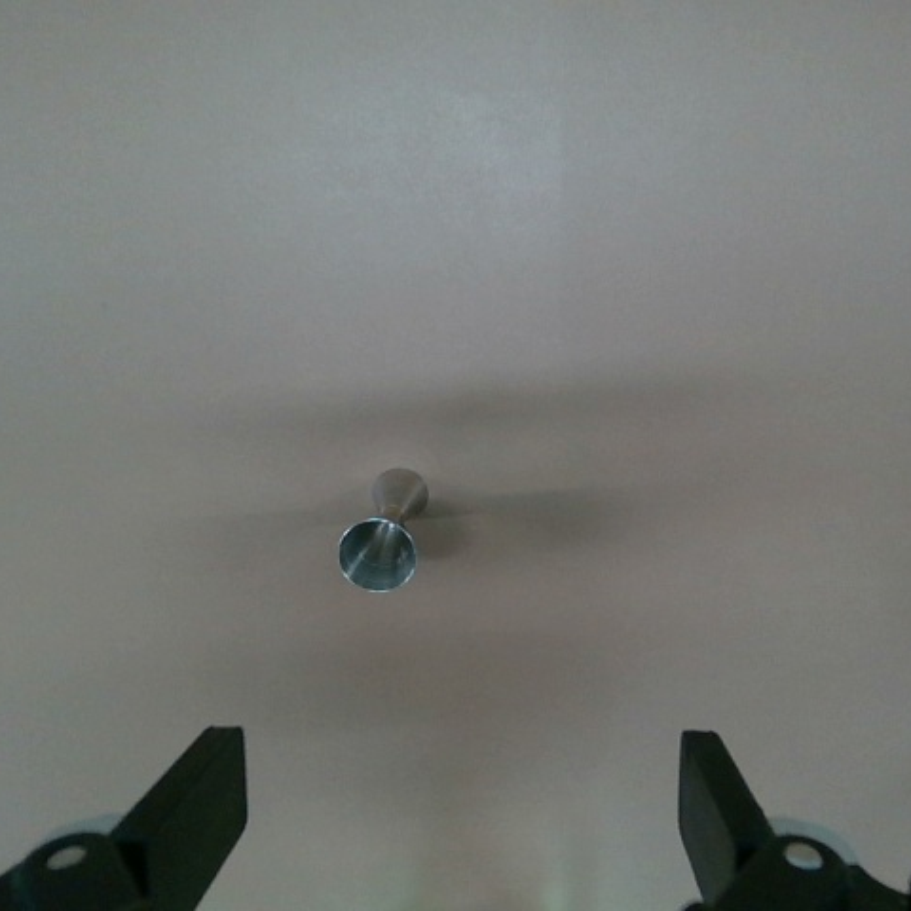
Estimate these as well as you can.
From the end effector fingertips to the small metal jigger at x=378, y=558 it is 29.9 cm.
